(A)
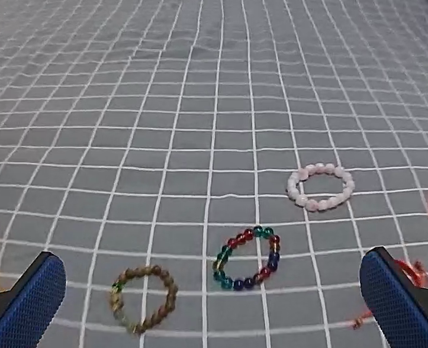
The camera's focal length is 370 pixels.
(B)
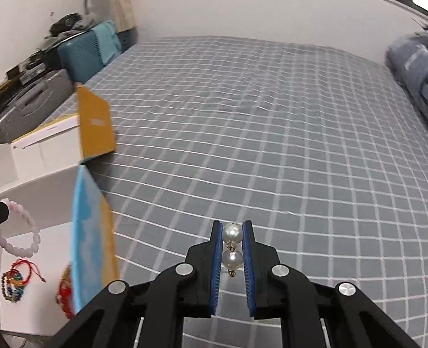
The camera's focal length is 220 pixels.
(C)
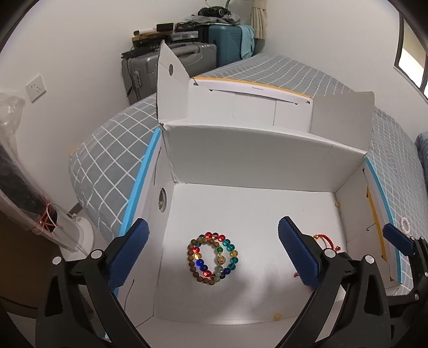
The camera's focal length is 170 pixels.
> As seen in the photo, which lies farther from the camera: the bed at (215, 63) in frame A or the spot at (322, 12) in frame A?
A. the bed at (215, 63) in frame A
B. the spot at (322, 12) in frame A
B.
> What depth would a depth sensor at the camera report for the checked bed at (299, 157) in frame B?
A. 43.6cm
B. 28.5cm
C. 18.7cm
A.
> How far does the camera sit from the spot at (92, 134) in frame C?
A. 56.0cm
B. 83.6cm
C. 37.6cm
C.
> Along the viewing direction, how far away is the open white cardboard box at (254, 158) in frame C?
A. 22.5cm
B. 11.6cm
A.
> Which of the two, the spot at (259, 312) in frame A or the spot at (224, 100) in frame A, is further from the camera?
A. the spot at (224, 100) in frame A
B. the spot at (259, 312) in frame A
A.
